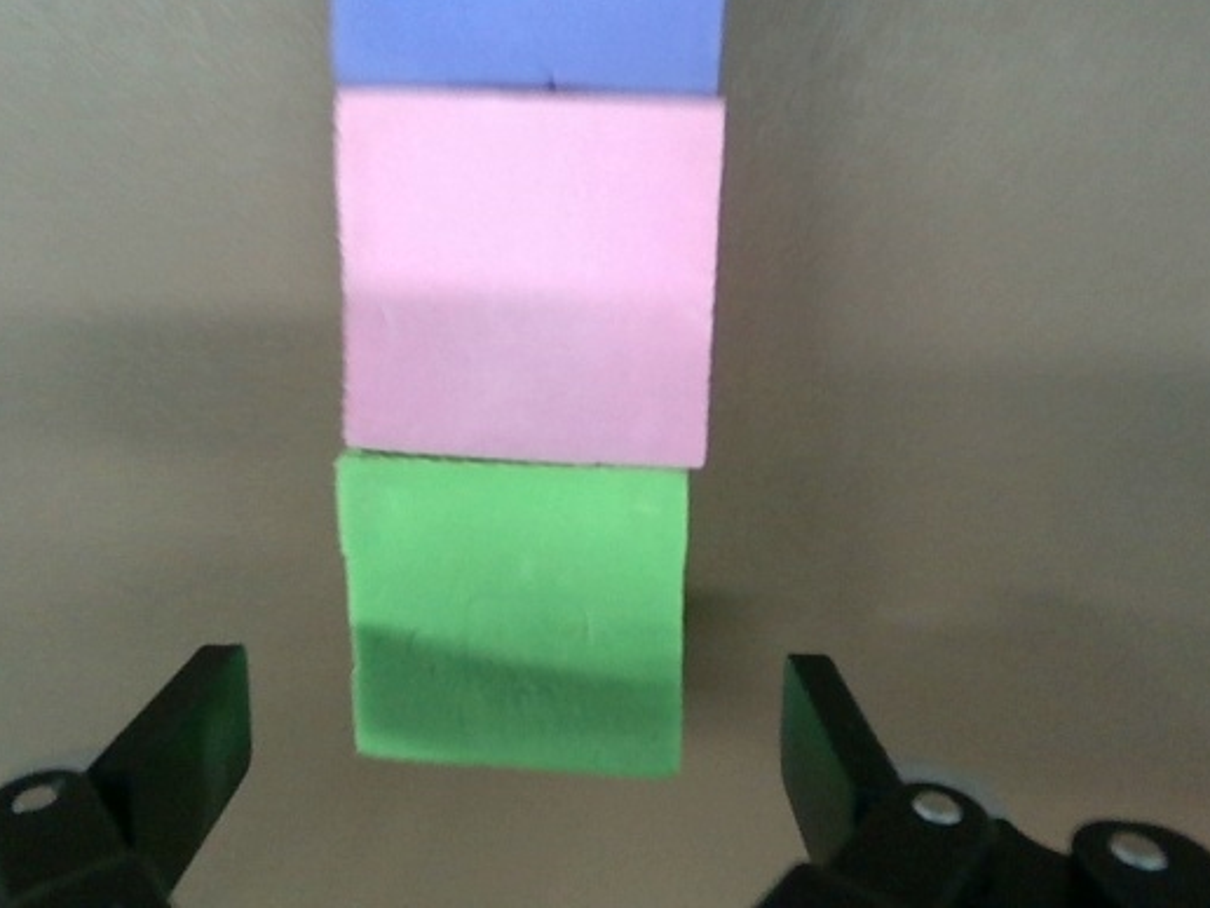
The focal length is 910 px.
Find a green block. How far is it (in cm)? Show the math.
Location: (514, 590)
Opposite edges: (347, 605), (684, 625)
Size in pixels = √((684 - 347)² + (625 - 605)²) = 338 px
Actual size ≈ 5.8 cm
Depth = focal length · actual size / size in pixels = 910 · 5.8 / 338 = 15.6 cm
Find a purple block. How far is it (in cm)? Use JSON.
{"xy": [528, 280], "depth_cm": 14.2}
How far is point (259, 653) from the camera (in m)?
0.226
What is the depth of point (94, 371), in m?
0.215
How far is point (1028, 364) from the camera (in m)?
0.197
